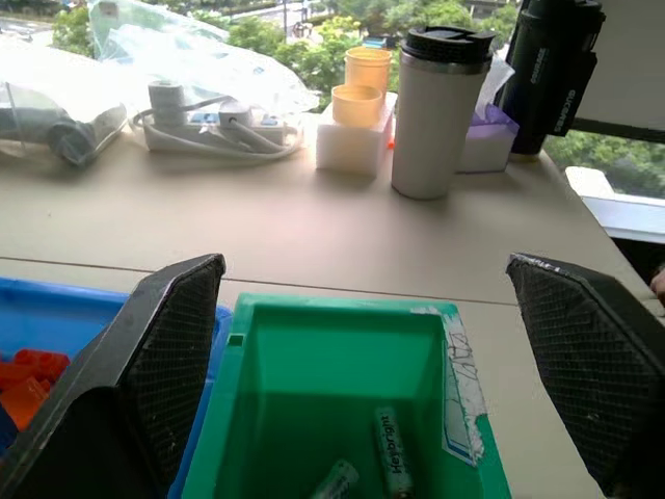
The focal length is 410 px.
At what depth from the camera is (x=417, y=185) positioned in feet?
1.50

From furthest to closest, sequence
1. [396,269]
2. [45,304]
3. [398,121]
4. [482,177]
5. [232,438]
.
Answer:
[482,177], [398,121], [396,269], [45,304], [232,438]

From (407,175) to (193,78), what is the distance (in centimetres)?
27.2

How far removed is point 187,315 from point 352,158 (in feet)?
1.43

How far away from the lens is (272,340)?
229mm

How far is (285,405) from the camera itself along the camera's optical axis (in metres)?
0.24

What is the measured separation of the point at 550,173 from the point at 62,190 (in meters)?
0.59

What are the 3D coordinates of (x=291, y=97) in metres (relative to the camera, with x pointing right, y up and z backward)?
(-0.047, 0.199, -0.536)

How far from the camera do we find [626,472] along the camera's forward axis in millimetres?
62

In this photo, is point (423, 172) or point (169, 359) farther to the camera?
point (423, 172)

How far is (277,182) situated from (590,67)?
400 millimetres

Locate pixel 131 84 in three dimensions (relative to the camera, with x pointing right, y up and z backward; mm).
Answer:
(-227, 191, -472)

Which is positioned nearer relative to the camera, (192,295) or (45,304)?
(192,295)

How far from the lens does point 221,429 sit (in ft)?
0.55

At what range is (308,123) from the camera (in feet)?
2.06

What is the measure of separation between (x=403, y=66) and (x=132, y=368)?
40.4cm

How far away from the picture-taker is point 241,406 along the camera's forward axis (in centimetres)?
19.4

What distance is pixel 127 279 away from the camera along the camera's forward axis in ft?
1.07

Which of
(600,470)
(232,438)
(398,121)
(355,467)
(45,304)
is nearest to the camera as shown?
(600,470)

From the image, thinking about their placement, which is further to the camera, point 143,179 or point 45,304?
point 143,179

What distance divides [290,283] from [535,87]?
0.40m

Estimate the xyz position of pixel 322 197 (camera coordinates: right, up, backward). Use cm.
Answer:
(-0.5, 5.8, -45.6)

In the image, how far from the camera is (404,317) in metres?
0.22
